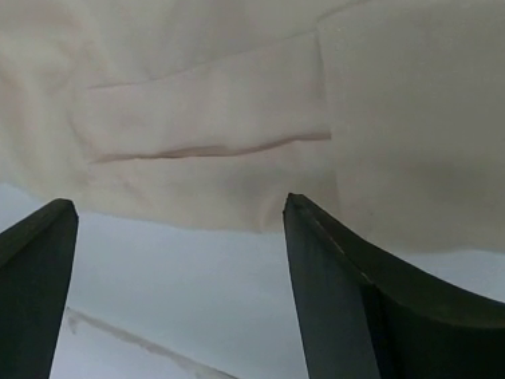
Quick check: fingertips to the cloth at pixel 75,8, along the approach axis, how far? 0.140 meters.
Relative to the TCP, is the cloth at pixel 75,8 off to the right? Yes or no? No.
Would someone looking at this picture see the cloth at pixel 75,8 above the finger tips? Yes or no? Yes.
